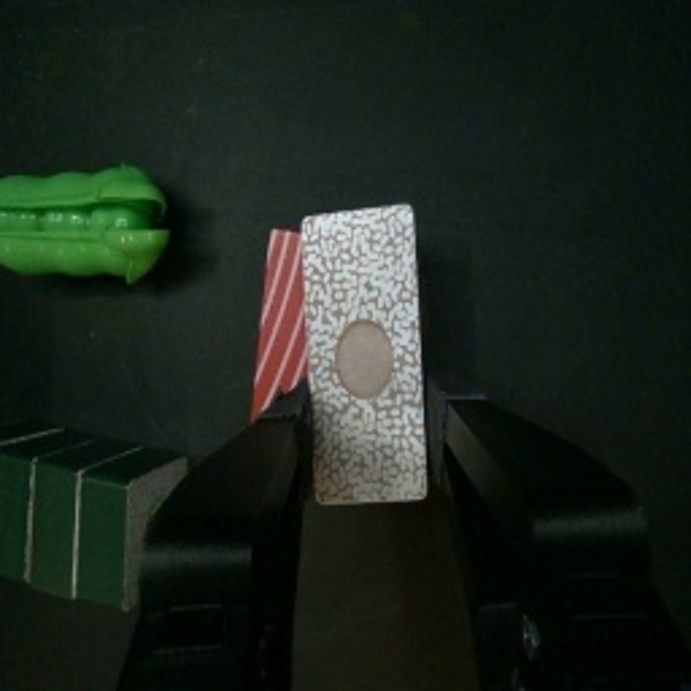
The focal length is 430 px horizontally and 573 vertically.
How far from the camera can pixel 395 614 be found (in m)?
0.179

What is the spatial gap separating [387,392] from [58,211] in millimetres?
150

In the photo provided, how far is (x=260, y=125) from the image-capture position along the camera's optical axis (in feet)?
0.612

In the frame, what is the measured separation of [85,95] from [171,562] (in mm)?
202

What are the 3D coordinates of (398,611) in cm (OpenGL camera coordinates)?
(2.3, -8.4, -17.9)

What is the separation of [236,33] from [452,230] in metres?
0.117

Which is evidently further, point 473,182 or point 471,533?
point 473,182

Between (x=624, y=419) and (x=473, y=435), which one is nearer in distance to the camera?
(x=473, y=435)

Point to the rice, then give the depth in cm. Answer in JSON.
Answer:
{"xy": [365, 352], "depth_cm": 12.9}

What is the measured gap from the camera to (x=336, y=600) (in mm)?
185

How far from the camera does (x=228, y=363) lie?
18.9 centimetres

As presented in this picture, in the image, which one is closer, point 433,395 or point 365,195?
point 433,395

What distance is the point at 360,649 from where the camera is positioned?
18.2 cm

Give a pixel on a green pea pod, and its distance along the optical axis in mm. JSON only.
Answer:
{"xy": [82, 222], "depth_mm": 173}

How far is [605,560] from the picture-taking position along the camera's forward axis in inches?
2.78

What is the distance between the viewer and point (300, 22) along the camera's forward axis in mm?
184

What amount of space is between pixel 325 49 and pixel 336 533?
0.516ft

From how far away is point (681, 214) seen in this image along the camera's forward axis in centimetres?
16.0

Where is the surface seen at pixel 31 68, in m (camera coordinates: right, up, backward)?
(-0.157, 0.104, -0.210)
